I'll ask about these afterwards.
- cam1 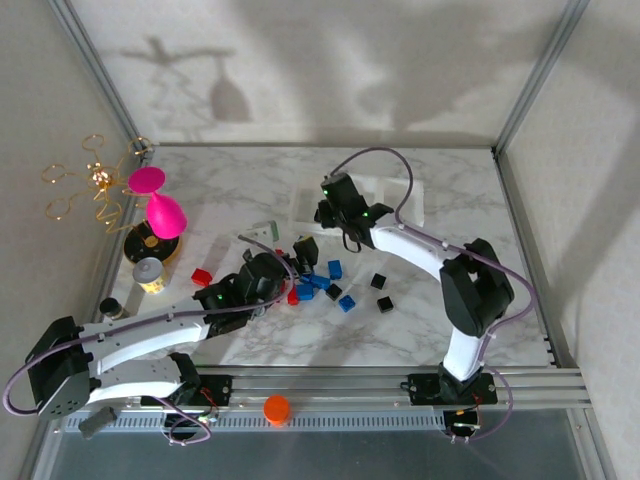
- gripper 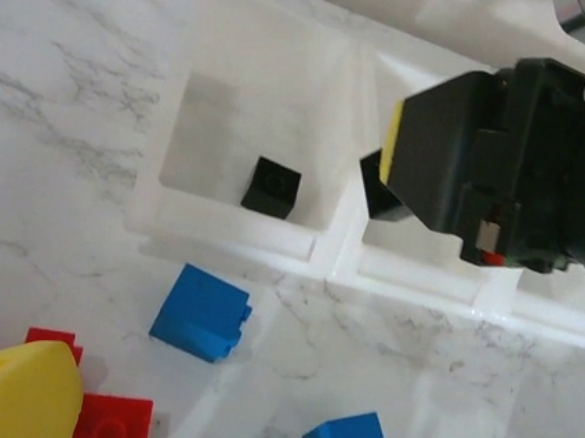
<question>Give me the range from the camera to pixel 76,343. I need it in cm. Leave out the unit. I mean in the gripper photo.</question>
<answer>28.1</answer>
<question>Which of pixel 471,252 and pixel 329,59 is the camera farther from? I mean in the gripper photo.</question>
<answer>pixel 329,59</answer>
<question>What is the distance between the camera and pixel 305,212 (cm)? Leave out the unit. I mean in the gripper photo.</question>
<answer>36.8</answer>
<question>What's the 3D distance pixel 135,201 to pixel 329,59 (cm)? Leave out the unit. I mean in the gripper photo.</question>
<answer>19.1</answer>
